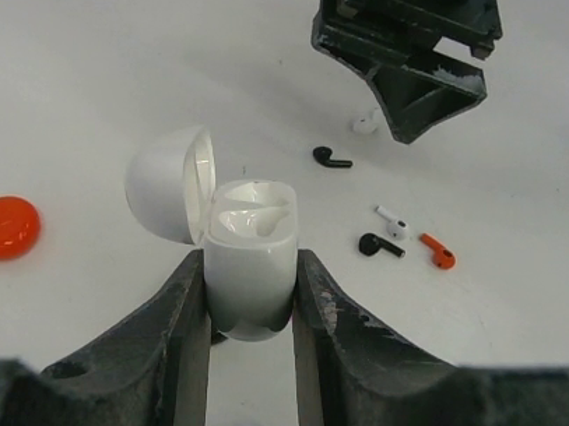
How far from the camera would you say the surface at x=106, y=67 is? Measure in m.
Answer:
About 0.482m
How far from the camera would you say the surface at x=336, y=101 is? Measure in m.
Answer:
About 0.471m
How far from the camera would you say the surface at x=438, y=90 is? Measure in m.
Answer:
About 0.308m
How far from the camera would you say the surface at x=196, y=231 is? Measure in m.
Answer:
About 0.120m
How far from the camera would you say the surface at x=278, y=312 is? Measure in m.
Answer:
About 0.118m
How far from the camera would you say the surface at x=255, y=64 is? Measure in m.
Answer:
About 0.492m
